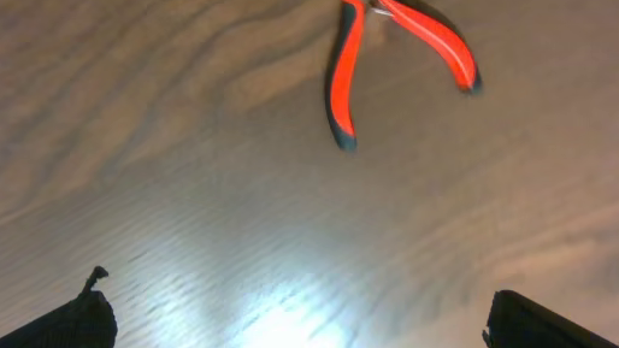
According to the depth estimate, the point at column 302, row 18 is 21 cm from the camera.
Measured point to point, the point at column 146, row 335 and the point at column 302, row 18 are 21 cm apart.
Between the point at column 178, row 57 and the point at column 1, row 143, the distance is 11 cm.
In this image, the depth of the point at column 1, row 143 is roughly 21 cm.
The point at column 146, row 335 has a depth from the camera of 24 cm.
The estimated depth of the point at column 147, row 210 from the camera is 23 cm.
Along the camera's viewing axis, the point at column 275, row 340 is 25 cm out.
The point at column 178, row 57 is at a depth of 21 cm.
